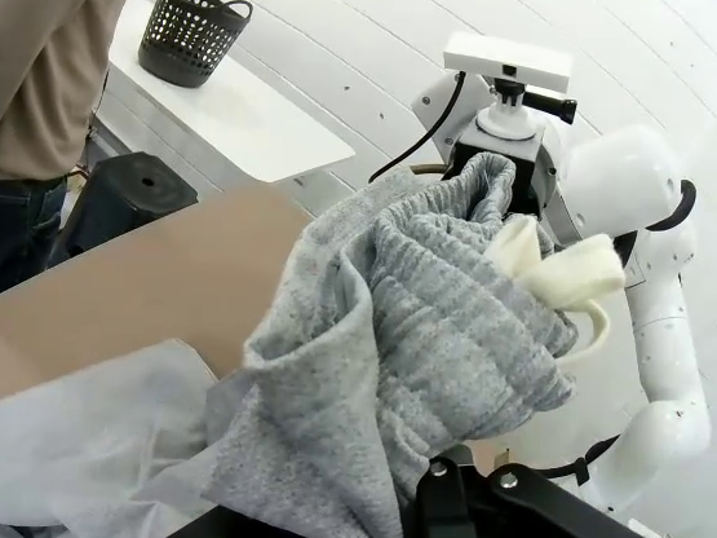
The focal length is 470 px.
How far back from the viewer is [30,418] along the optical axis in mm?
297

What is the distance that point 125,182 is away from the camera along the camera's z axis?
3.514 feet

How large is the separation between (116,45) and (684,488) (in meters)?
3.07

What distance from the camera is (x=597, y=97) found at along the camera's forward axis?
1491mm

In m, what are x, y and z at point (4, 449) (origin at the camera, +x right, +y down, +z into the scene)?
(-0.270, 0.140, 0.264)

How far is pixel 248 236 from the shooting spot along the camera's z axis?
684mm

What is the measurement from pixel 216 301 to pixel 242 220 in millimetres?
200

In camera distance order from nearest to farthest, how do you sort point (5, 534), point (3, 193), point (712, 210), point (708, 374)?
1. point (5, 534)
2. point (3, 193)
3. point (712, 210)
4. point (708, 374)

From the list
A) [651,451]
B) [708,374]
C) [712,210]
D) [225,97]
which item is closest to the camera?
[651,451]

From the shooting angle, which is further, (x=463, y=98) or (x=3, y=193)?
(x=3, y=193)

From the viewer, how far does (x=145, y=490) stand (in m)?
0.32

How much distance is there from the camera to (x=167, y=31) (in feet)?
2.85

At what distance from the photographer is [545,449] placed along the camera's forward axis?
196.7cm

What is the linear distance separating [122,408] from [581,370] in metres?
1.86

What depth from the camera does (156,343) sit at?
0.44m

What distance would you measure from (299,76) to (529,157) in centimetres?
155.7

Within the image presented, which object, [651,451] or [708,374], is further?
[708,374]

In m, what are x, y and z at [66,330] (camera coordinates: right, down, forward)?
(-0.276, 0.059, 0.380)

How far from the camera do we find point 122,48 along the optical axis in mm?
937

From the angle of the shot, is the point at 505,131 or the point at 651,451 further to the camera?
the point at 651,451

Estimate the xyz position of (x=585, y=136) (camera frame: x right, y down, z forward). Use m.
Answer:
(0.848, -0.488, 1.550)

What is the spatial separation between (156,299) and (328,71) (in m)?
1.38

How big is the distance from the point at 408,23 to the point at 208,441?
157.2 cm
